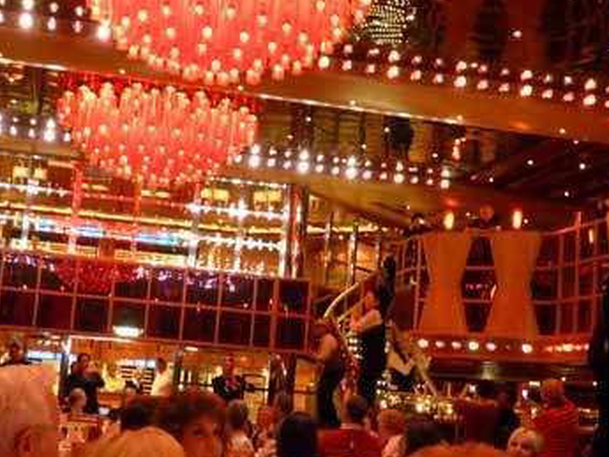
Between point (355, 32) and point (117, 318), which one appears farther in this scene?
point (117, 318)

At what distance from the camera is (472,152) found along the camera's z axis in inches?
698

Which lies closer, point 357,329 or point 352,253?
point 357,329

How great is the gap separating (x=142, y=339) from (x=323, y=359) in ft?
26.8

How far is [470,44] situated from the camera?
12.1 m

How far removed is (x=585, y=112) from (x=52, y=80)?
280 inches

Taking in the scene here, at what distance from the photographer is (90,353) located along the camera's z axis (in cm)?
2193

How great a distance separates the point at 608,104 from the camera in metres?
13.7

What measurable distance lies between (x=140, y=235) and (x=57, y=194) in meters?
1.65

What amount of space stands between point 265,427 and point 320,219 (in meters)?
12.1

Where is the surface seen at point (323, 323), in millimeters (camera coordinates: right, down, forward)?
(225, 1108, 13296)

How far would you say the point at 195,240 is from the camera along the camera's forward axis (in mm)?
20923

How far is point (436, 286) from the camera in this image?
18.0 metres

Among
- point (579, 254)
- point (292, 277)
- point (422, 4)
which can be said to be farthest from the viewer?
point (292, 277)

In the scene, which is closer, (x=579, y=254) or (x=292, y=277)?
(x=579, y=254)

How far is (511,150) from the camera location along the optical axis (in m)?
17.5

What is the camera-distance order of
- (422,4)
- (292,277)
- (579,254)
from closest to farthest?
(422,4) < (579,254) < (292,277)

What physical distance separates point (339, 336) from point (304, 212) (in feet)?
31.0

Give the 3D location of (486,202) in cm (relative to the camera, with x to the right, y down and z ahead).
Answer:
(322, -47, 2031)

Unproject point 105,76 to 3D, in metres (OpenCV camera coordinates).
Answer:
(-2.51, -1.91, 14.42)

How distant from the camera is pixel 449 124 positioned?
15.7 meters

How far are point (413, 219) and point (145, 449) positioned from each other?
814 inches

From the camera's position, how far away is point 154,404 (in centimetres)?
494
